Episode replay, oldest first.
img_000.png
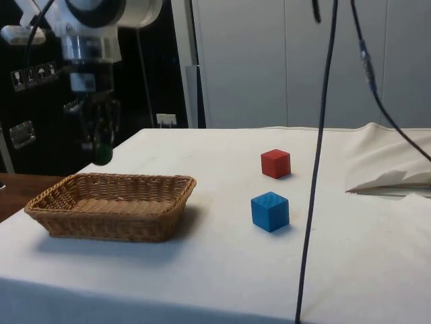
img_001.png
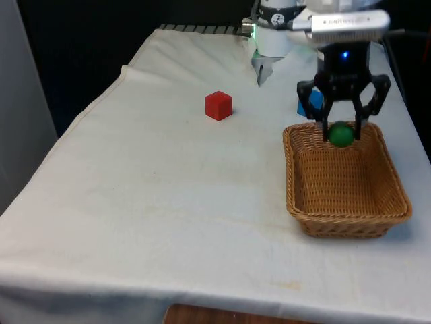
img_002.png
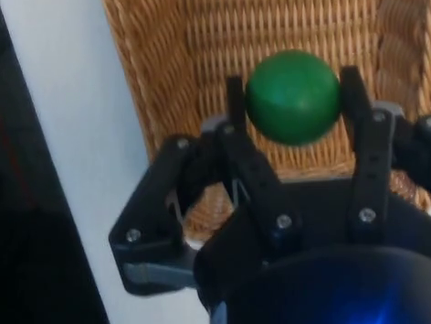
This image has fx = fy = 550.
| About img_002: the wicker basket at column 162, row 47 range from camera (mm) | 353 |
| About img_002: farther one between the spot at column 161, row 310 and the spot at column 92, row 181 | spot at column 161, row 310 |
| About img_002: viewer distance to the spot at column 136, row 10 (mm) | 323 |
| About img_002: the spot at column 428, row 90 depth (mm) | 326 |
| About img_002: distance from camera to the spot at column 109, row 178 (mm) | 483 |
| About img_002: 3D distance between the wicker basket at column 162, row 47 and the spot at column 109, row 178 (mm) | 167 |
